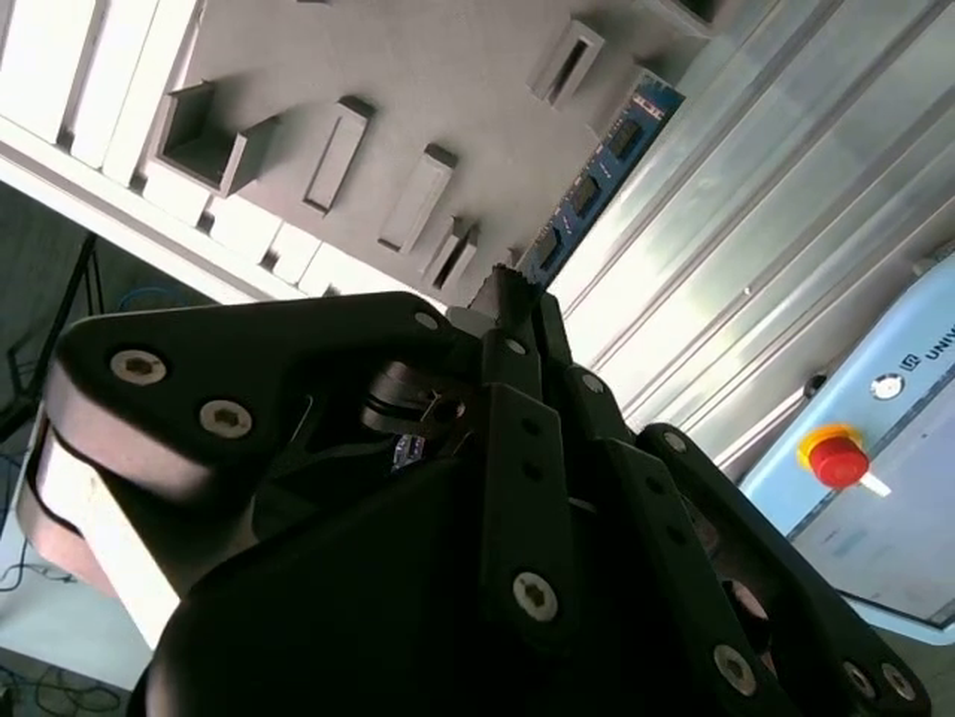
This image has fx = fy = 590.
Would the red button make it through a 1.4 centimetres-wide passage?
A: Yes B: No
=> B: No
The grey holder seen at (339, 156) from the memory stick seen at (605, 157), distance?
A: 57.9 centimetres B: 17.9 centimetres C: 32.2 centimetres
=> B: 17.9 centimetres
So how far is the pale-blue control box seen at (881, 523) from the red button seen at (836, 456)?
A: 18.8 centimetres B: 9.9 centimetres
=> B: 9.9 centimetres
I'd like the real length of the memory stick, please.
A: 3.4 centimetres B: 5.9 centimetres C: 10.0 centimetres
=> B: 5.9 centimetres
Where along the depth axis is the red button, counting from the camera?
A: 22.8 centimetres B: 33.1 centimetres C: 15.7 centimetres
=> B: 33.1 centimetres
